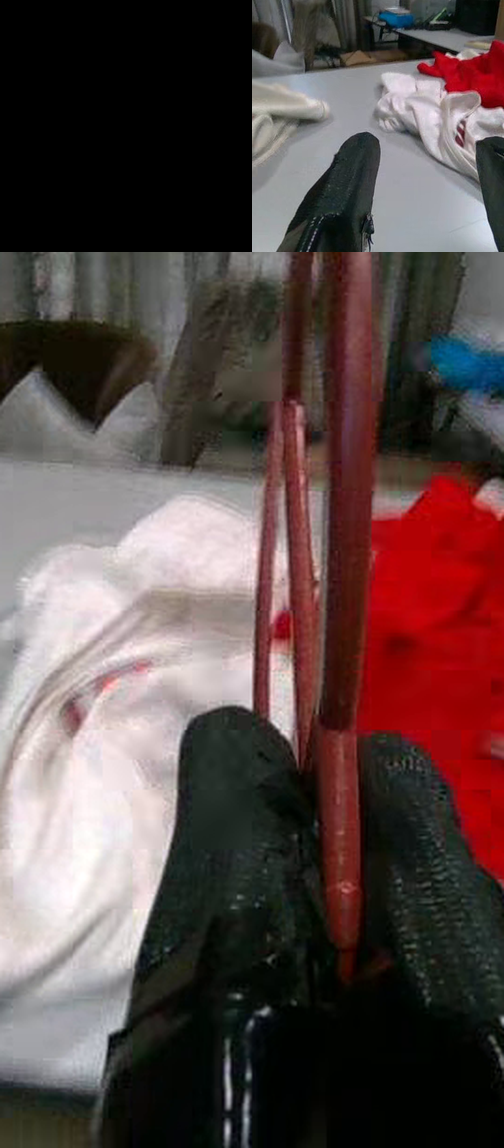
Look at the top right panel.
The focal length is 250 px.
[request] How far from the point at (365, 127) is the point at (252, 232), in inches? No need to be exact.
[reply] Looks like 9 inches.
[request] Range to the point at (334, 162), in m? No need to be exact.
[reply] The point at (334, 162) sits about 0.08 metres away.
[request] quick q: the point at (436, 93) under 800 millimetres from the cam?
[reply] yes
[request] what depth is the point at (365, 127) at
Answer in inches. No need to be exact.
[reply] Looks like 18 inches.
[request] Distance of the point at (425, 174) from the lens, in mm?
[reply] Roughly 333 millimetres from the viewpoint.
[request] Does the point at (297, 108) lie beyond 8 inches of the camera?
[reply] yes
